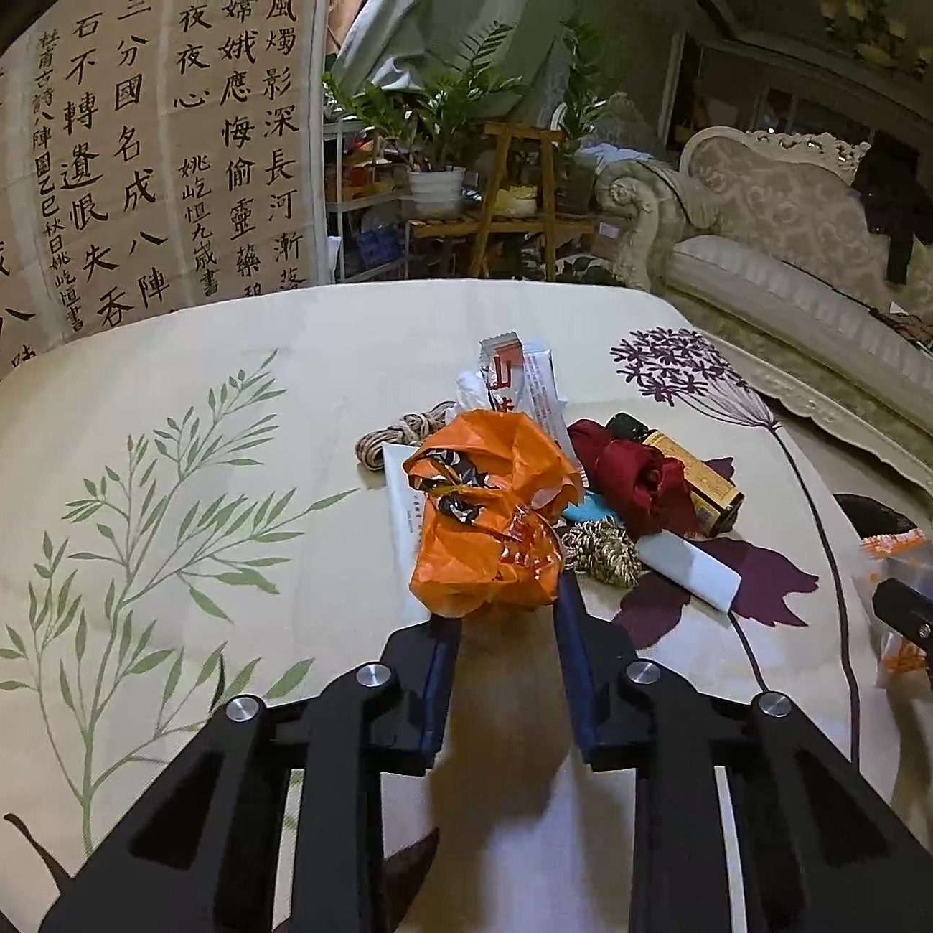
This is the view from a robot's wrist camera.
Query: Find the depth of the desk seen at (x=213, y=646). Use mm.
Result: 123mm.
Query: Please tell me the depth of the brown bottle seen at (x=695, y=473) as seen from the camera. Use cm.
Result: 17.5cm.
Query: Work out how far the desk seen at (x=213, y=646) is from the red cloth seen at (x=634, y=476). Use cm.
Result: 16.3cm.
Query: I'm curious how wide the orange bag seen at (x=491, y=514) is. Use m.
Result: 0.040m.
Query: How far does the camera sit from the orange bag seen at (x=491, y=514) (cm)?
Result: 11.2cm.
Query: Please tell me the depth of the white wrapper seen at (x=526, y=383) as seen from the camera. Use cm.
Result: 17.8cm.
